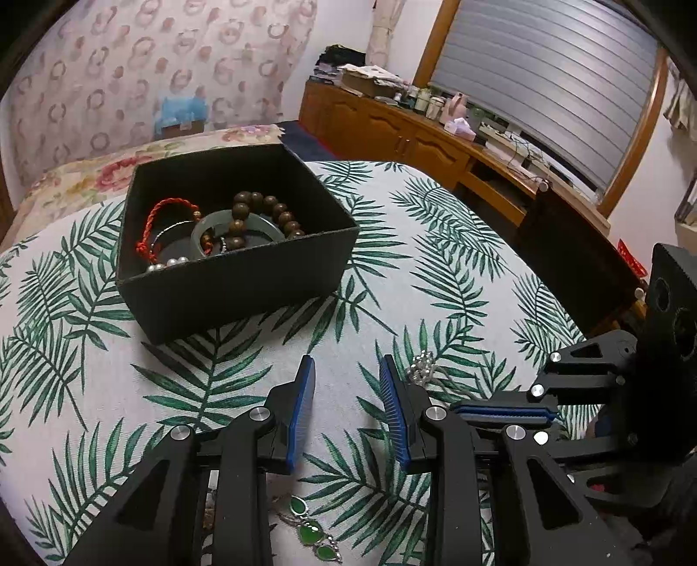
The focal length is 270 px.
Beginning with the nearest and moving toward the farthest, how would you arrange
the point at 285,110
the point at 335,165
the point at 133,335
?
the point at 133,335, the point at 335,165, the point at 285,110

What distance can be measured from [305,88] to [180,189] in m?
2.219

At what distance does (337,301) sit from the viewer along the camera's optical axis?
0.181 m

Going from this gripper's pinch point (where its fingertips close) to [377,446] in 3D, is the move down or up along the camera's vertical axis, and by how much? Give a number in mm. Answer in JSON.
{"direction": "down", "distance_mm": 45}

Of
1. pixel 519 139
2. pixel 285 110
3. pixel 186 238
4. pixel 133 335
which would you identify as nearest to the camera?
pixel 133 335

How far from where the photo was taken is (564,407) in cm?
17.2

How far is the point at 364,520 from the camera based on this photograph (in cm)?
9.7

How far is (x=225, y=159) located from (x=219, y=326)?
13.3 centimetres

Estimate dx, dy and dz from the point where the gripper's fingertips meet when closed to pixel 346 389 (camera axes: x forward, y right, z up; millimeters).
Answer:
(13, 0, -17)

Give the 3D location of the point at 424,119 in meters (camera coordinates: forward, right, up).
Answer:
(1.262, 0.443, 1.029)

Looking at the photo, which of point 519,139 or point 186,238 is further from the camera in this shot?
point 519,139

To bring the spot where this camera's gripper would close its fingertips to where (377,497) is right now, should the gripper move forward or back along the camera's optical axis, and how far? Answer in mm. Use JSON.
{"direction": "back", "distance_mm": 24}

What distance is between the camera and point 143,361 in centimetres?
11.5

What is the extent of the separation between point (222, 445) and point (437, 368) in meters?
0.141

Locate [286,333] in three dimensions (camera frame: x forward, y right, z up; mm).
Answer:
(155, -36, -22)

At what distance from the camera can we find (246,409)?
120mm

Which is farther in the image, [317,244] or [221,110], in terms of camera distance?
[221,110]

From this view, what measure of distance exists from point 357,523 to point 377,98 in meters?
1.810

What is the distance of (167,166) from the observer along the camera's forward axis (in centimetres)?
15.1

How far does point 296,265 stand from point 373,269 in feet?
0.280

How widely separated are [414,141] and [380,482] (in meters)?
1.480

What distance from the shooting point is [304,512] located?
94 mm

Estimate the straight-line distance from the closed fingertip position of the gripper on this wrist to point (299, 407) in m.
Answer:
0.050

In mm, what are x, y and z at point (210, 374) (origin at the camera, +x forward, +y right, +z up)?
(126, -74, -42)

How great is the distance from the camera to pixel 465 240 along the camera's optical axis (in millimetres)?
289

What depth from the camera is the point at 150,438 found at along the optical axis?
0.092m

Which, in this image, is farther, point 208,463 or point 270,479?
point 270,479
